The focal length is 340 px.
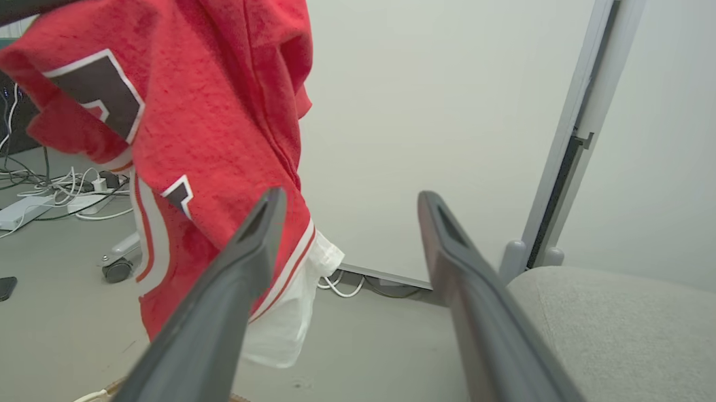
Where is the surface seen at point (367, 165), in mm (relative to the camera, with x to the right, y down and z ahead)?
(21, -82, 759)

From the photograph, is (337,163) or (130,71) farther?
(337,163)

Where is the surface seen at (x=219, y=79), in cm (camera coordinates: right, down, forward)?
(-7.2, -6.3, 16.7)

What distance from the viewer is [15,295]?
0.757 metres

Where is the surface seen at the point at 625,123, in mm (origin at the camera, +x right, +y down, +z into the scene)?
(505, -145, 609)

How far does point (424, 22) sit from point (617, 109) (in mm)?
398

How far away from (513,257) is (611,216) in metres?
0.212

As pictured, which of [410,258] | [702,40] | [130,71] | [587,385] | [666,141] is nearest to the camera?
[130,71]

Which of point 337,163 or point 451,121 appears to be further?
point 337,163

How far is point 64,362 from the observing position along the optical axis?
628 millimetres

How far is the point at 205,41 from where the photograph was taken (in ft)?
0.529

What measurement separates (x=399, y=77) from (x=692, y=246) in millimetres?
701

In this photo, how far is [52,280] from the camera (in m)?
0.819

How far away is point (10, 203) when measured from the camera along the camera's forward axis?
1109 mm

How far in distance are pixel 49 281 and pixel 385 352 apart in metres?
0.852

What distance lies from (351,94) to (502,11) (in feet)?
1.067

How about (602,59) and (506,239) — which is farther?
(506,239)

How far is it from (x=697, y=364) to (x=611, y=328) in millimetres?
75

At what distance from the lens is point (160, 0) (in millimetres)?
147

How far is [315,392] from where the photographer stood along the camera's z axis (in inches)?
25.30

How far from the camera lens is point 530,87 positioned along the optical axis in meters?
0.624

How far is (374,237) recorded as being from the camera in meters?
0.830

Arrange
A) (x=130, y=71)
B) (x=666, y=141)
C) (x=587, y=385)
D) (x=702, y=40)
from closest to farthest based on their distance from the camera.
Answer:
(x=130, y=71), (x=587, y=385), (x=702, y=40), (x=666, y=141)
